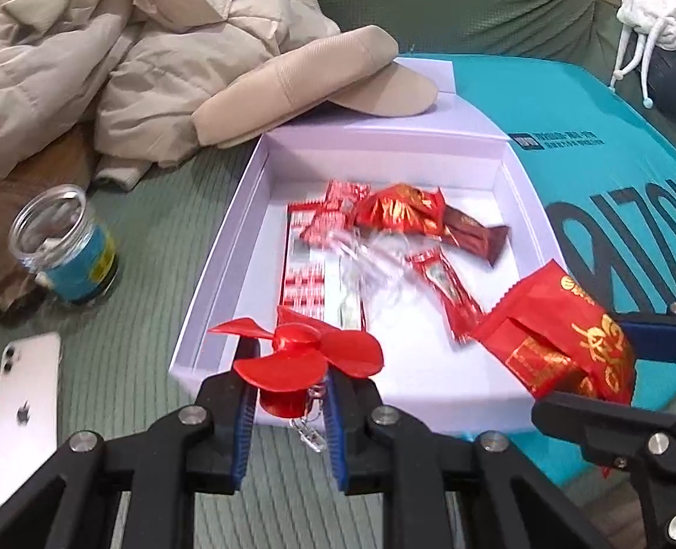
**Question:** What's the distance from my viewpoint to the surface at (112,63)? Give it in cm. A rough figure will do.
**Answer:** 30 cm.

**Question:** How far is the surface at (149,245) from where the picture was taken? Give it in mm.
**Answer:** 292 mm.

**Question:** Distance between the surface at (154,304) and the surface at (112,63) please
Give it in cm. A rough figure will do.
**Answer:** 29 cm.

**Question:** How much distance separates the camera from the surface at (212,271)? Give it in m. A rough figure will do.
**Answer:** 0.21 m.

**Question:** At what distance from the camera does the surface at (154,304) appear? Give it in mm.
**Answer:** 256 mm.

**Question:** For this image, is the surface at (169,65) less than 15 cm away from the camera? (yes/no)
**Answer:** No.

